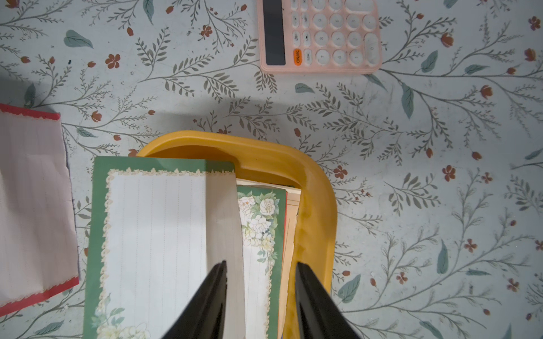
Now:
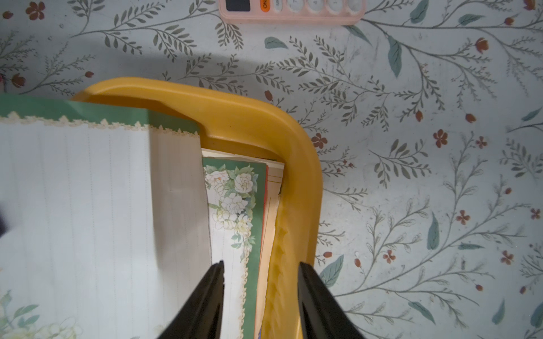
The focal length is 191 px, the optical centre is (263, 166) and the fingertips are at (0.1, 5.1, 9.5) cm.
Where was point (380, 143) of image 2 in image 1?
[394, 176]
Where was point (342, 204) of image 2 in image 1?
[359, 228]
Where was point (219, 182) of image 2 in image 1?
[247, 206]
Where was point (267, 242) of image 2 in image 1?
[287, 257]
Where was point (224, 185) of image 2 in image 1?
[251, 208]
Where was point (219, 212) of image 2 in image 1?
[247, 231]
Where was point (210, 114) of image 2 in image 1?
[243, 152]
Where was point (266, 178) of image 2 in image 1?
[286, 202]
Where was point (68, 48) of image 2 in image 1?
[136, 91]
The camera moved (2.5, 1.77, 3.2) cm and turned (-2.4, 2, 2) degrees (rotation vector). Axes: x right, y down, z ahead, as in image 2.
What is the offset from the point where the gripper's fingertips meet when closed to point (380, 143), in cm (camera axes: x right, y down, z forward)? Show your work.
In image 1: (394, 176)
Lens distortion: small, but non-square pixels can throw off triangulation
Estimated depth ≈ 19.5 cm
Right of the camera ≈ 12.0 cm
Down from the camera ≈ -2.2 cm
From the fingertips = (right, down, depth) - fingertips = (12.0, -2.2, 19.5) - (0.1, 5.1, 9.5) = (11.9, -7.3, 10.0) cm
Between the fingers? no
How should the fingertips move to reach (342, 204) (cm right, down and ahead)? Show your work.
In image 1: (359, 228)
Lens distortion: small, but non-square pixels can throw off triangulation
Estimated depth ≈ 19.1 cm
Right of the camera ≈ 7.8 cm
Down from the camera ≈ 3.5 cm
From the fingertips = (right, down, depth) - fingertips = (7.8, 3.5, 19.1) - (0.1, 5.1, 9.5) = (7.7, -1.6, 9.6) cm
Between the fingers? no
